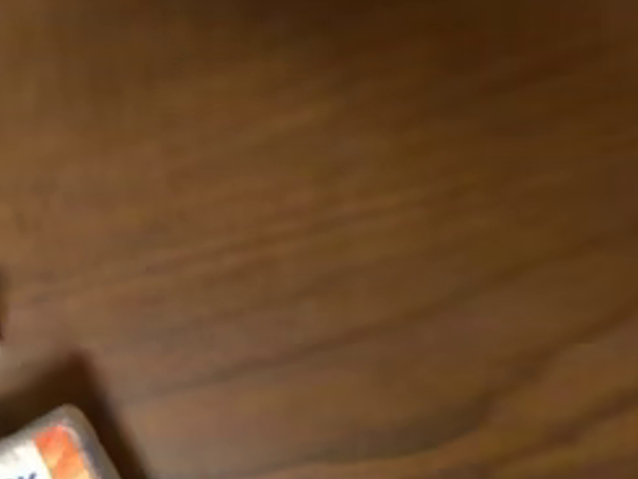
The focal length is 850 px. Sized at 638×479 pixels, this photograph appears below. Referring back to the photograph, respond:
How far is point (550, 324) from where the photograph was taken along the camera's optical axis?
0.27 m

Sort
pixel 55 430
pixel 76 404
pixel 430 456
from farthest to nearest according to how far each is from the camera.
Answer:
pixel 430 456 → pixel 76 404 → pixel 55 430

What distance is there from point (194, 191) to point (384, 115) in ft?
0.19

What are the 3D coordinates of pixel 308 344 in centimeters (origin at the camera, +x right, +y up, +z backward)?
(-0.4, -3.1, -25.2)

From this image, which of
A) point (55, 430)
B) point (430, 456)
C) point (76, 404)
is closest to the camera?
point (55, 430)

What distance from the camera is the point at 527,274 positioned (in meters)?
0.27

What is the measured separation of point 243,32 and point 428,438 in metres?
0.13

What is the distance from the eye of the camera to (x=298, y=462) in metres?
0.25

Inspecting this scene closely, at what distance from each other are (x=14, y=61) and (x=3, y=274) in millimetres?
62

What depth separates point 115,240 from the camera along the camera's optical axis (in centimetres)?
24.1

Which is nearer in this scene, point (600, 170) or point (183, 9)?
point (183, 9)

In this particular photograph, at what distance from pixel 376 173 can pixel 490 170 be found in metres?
0.03

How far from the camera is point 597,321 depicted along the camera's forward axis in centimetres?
26.9

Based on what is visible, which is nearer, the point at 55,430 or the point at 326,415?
the point at 55,430

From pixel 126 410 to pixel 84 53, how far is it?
0.10 meters

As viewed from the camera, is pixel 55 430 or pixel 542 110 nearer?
pixel 55 430

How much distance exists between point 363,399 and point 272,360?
2.9cm

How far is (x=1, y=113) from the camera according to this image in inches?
9.27

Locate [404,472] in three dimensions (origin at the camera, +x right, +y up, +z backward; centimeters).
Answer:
(2.5, -6.9, -25.7)

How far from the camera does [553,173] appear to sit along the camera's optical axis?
0.876 feet

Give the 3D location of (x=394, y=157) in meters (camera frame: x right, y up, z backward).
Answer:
(0.020, 0.023, -0.258)

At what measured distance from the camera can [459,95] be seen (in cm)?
26.2

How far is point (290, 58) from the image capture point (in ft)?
0.83
